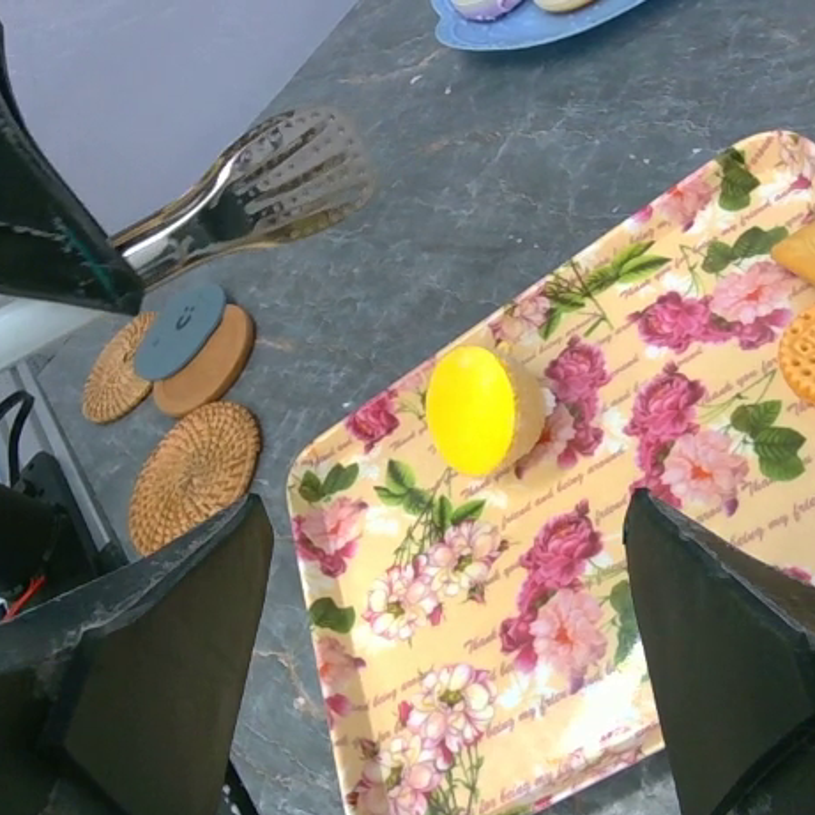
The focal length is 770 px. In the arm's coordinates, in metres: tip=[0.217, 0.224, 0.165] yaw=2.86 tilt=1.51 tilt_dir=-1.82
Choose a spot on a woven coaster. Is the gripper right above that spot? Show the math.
Woven coaster: pixel (195, 478)
Where the gripper would land: (679, 699)
Offset right in the image ≈ -0.270 m
Offset up in the image ≈ 0.170 m
Image right, in the arm's axes = (cos(yaw), sin(yaw)) = (cos(2.86), sin(2.86)) = (-0.961, 0.278)
Image up, in the arm's axes = (-sin(yaw), cos(yaw)) = (-0.278, -0.961)
Move = offset right * image right + offset up * image up = -0.270 * (-0.961, 0.278) + 0.170 * (-0.278, -0.961) = (0.212, -0.238) m
Target = tip + move = (0.217, 0.224) + (0.212, -0.238) = (0.429, -0.014) m
Length of the move = sqrt(0.212^2 + (-0.238)^2) = 0.319 m
Lined up (within 0.02 m)? 0.319 >= 0.02, so no
